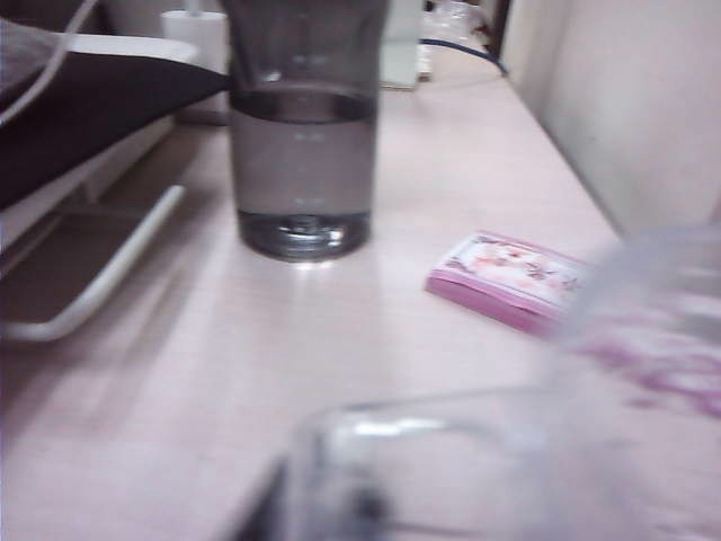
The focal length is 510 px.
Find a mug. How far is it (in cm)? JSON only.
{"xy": [473, 461], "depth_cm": 15.3}
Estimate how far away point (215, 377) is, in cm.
18.3
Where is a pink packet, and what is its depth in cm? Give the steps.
Position in the image: (506, 276)
Endpoints: (448, 255), (563, 301)
Size in pixels = √((563 - 448)² + (301 - 255)²) = 124 px
Real size ≈ 5.5 cm
Distance from the camera = focal length · real size / size in pixels = 510 · 5.5 / 124 = 22.6 cm
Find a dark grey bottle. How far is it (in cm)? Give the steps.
Position in the image: (302, 145)
Endpoints: (230, 131), (376, 131)
Size in pixels = 376 - 230 = 146 px
Real size ≈ 6.5 cm
Distance from the camera = focal length · real size / size in pixels = 510 · 6.5 / 146 = 22.7 cm
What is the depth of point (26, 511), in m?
0.138
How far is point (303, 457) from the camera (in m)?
0.153
